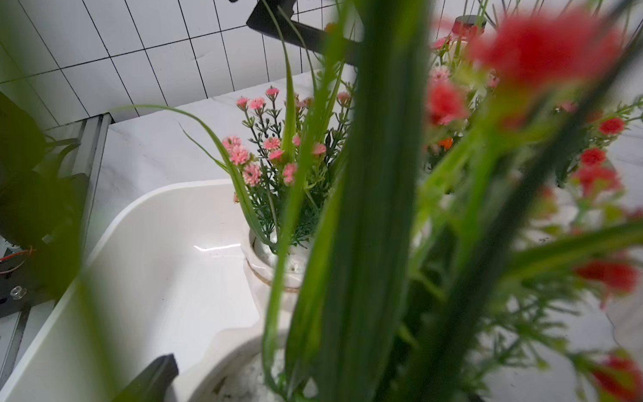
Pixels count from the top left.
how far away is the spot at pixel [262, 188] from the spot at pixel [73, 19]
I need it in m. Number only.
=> 0.551
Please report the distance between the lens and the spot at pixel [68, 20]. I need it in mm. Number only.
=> 448
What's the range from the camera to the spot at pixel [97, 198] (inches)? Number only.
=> 14.6
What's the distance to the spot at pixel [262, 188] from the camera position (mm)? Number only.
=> 160
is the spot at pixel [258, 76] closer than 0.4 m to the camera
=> No.
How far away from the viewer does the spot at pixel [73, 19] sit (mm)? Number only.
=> 450
